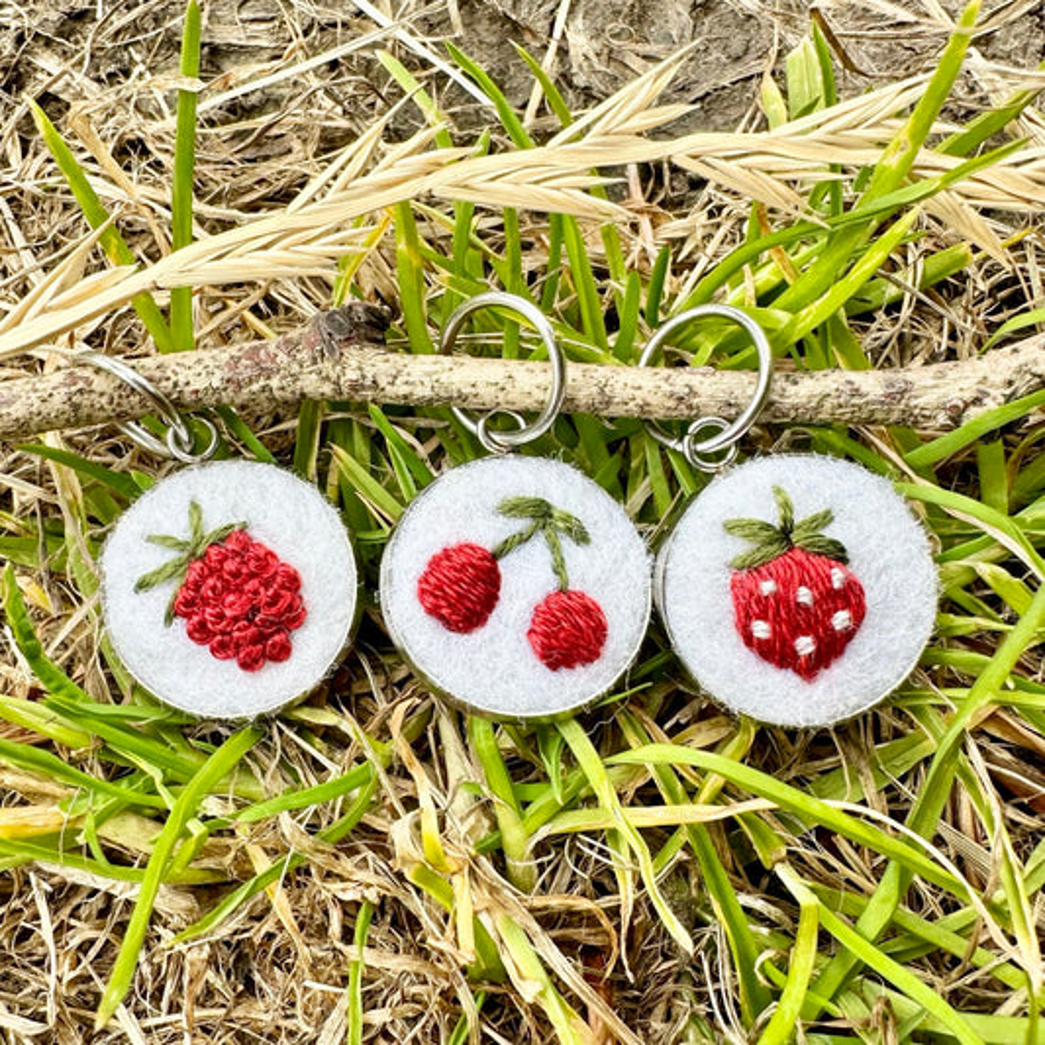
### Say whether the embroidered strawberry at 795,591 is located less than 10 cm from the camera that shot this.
No

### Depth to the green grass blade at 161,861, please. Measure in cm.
Looks like 16.6 cm.

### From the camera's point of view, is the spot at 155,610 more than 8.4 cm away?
Yes

